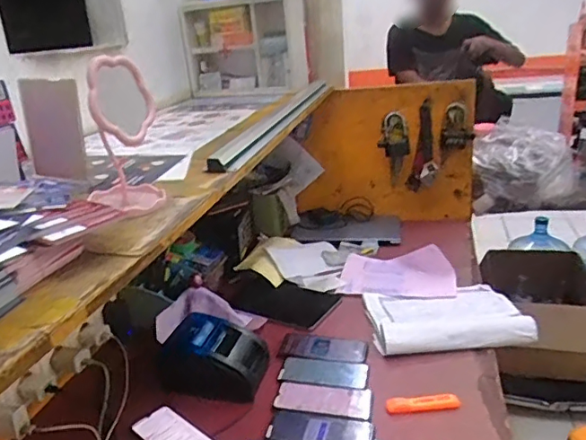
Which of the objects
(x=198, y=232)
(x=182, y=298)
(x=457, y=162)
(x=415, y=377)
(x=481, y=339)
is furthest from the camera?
(x=457, y=162)

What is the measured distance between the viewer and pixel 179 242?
1.385 meters

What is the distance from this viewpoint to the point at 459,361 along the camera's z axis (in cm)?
104.9

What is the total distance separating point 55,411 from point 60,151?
1.365 feet

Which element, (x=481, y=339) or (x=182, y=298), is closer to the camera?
(x=481, y=339)

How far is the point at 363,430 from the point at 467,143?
3.682ft

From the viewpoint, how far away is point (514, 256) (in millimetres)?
2462

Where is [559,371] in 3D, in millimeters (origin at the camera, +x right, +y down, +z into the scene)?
(1000, 571, 2099)

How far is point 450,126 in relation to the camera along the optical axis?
5.583 ft

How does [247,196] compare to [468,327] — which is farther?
[247,196]

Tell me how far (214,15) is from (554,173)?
1.150m

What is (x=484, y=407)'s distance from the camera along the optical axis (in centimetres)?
92.8

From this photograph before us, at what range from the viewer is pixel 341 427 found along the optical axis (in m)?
0.872

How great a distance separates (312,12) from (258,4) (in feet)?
0.726

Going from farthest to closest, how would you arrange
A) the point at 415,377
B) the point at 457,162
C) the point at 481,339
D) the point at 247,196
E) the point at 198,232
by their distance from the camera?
1. the point at 457,162
2. the point at 247,196
3. the point at 198,232
4. the point at 481,339
5. the point at 415,377

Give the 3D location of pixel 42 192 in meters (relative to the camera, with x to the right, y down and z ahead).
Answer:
(-0.266, -0.029, 0.547)

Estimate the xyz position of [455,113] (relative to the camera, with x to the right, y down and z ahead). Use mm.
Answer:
(492, -324, 1676)

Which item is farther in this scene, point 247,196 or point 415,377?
point 247,196

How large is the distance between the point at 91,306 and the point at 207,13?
4.484ft

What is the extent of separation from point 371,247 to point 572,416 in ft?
3.696

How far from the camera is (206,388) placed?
107.2 centimetres

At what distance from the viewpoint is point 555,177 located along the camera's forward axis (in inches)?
68.05

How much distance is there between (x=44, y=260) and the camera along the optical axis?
1.579 ft
